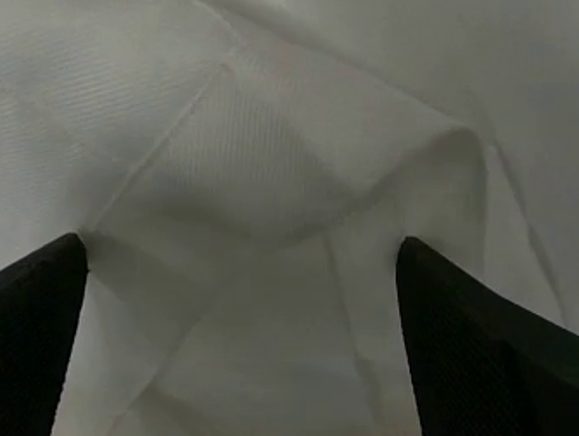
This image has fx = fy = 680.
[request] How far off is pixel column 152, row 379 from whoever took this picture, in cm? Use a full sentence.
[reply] The z-distance from the camera to pixel column 152, row 379 is 17.0 cm.
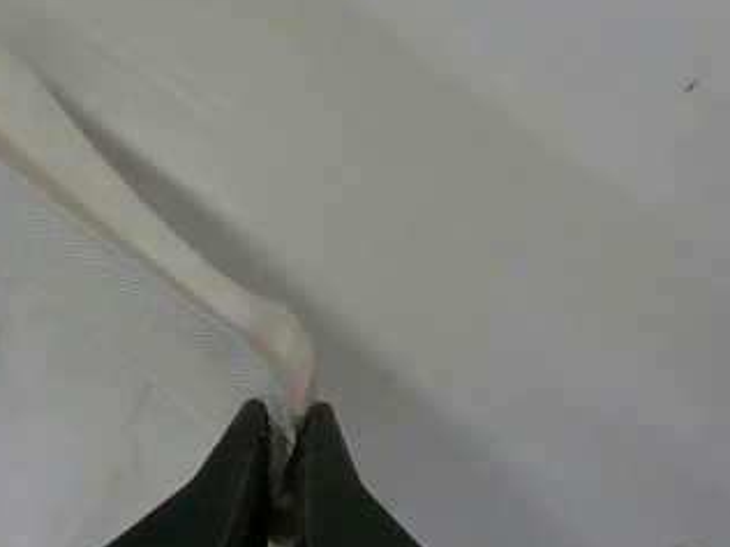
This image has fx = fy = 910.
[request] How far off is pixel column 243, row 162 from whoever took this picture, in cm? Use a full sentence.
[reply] The z-distance from the camera to pixel column 243, row 162 is 33.6 cm.
